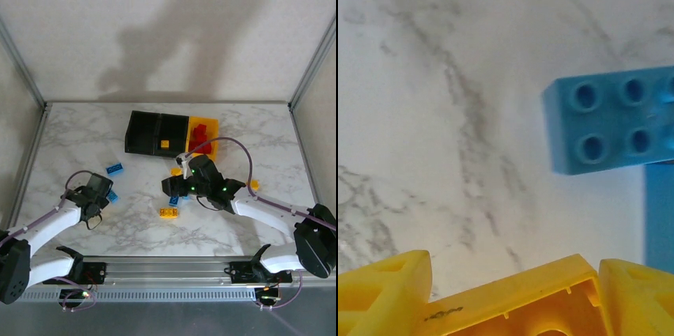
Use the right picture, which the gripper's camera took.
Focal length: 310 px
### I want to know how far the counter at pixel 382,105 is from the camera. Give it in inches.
About 4.4 in from the camera.

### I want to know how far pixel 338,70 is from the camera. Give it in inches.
About 4.3 in from the camera.

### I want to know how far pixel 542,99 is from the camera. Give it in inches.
About 4.6 in from the camera.

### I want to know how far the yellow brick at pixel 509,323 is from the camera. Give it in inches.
About 3.1 in from the camera.

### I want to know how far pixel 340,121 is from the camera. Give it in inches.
About 4.3 in from the camera.

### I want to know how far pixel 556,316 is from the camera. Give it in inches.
About 3.0 in from the camera.

